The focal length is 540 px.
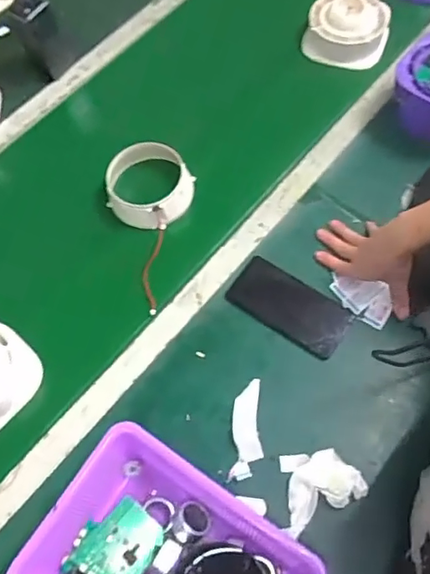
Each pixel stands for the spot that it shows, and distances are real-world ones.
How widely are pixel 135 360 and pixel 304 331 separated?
22.4 cm

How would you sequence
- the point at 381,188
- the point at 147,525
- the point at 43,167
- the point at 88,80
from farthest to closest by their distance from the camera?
the point at 43,167
the point at 88,80
the point at 381,188
the point at 147,525

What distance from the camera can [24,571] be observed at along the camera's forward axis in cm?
57.5

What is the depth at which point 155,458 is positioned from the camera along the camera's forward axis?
625 millimetres

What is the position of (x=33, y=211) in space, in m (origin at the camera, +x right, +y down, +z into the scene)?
(-0.354, -0.148, 1.059)

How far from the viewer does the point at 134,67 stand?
35.27 inches

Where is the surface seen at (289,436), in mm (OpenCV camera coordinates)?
(89, 178, 656)

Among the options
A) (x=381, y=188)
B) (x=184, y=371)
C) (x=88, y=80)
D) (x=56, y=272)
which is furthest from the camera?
(x=56, y=272)

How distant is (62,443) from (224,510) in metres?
0.221

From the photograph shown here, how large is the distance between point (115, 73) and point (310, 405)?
618 millimetres

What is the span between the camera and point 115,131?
3.201 ft

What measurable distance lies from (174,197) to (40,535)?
0.434m

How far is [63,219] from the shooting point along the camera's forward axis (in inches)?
42.97

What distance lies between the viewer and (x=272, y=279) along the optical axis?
0.729 m

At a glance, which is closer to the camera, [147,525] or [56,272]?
[147,525]

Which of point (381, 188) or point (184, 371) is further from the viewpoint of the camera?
point (381, 188)

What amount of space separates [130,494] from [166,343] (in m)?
0.186

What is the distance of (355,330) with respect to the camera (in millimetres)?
698

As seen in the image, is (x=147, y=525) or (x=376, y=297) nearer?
(x=147, y=525)

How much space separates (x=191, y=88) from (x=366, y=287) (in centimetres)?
49.8

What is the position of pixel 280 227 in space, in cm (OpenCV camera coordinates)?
(9.3, -8.5, 75.5)

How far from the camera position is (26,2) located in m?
0.834

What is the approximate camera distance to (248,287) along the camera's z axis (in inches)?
28.57
